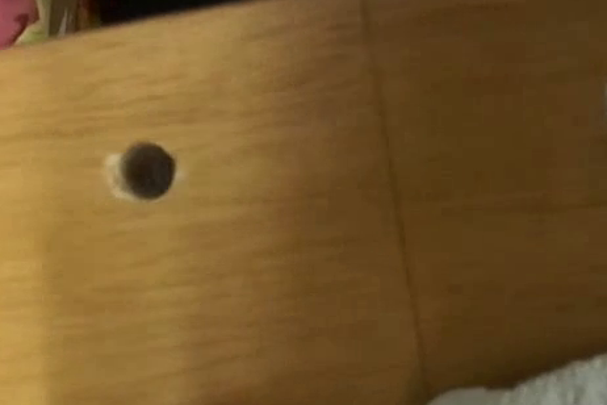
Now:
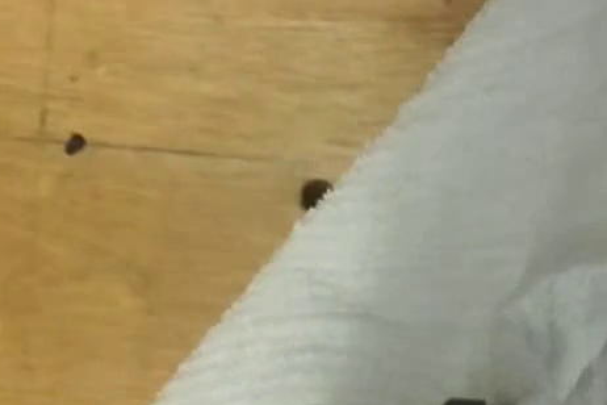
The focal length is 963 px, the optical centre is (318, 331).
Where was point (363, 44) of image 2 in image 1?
out of view
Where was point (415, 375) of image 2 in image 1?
out of view
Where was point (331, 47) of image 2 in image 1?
out of view
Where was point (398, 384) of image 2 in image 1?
out of view
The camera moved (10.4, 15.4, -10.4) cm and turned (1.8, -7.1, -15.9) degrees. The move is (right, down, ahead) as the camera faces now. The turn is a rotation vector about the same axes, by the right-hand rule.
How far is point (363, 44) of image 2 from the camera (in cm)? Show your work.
Same point in image 1: out of view, so can't triangulate
Depth by eye ≈ 24.8 cm
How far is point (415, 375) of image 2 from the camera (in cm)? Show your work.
Same point in image 1: out of view, so can't triangulate
Depth by eye ≈ 16.9 cm
